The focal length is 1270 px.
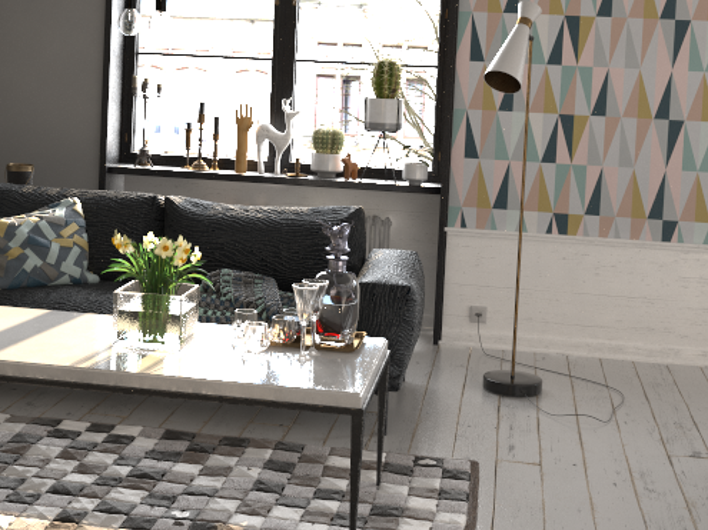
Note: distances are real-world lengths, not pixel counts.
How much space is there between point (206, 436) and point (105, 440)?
371mm

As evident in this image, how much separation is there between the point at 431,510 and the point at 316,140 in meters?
2.81

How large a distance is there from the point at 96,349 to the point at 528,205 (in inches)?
119

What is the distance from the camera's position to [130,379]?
11.9 feet

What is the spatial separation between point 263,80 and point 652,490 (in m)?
33.9

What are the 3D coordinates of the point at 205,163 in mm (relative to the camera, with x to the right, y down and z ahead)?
(-783, -533, 6621)

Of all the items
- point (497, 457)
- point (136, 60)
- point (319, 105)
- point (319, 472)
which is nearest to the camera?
point (319, 472)

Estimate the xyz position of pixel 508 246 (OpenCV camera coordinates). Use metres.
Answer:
(0.77, -0.10, 6.40)

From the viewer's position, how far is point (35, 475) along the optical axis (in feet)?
13.8

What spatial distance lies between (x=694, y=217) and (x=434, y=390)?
5.44 ft

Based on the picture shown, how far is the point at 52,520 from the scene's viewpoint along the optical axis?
12.6 feet

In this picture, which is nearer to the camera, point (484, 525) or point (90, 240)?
point (484, 525)

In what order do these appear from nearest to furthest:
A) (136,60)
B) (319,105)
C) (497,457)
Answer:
1. (497,457)
2. (136,60)
3. (319,105)

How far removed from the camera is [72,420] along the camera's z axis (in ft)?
15.7

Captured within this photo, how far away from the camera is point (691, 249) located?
627cm

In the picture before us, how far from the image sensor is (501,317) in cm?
646

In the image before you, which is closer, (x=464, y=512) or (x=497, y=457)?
(x=464, y=512)

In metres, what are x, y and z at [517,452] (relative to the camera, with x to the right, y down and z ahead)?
(0.60, 0.68, 4.83)

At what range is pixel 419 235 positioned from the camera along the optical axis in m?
6.74

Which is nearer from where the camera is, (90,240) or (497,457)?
(497,457)

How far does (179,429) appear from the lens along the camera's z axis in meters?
4.85

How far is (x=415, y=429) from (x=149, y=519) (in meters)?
1.45

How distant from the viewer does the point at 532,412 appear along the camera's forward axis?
5374 millimetres
